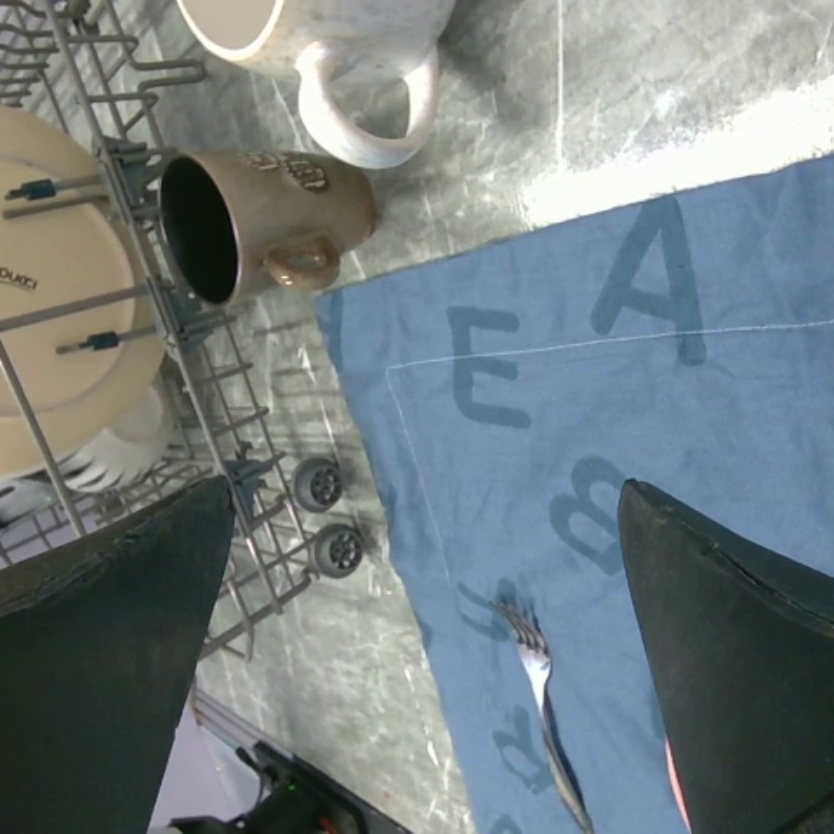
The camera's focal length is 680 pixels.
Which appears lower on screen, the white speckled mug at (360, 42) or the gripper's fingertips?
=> In the image, the gripper's fingertips appear lower than the white speckled mug at (360, 42).
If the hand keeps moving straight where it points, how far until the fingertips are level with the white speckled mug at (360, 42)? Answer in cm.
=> The approach depth from the fingertips to the white speckled mug at (360, 42) is about 16.5 centimetres.
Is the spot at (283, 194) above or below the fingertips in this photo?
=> The spot at (283, 194) appears above the fingertips in the photo.
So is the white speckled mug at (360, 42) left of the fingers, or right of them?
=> Relative to the gripper, the white speckled mug at (360, 42) is on the left.
